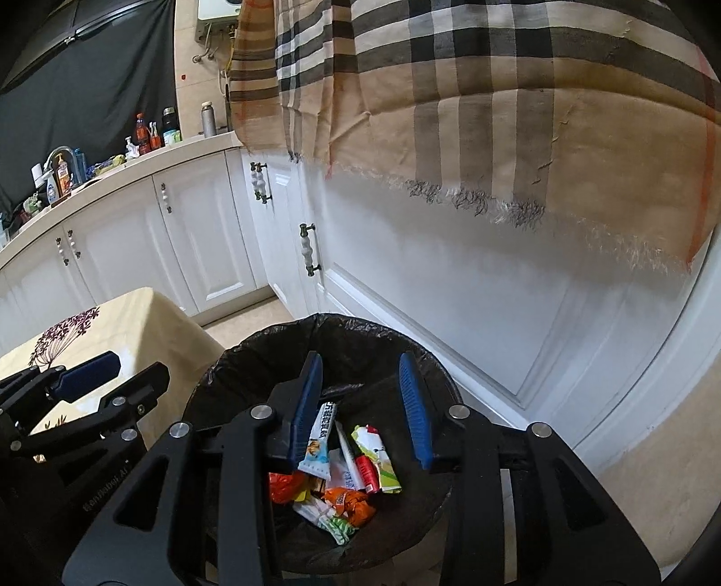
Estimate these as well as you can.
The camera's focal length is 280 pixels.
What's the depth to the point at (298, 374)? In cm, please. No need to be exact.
34
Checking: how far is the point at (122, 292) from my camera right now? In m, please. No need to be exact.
0.81
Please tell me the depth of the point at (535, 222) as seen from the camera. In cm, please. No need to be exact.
15
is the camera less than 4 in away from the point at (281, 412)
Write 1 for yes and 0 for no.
1
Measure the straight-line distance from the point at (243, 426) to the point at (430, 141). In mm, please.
199
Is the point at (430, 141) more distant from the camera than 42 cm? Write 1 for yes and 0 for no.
0
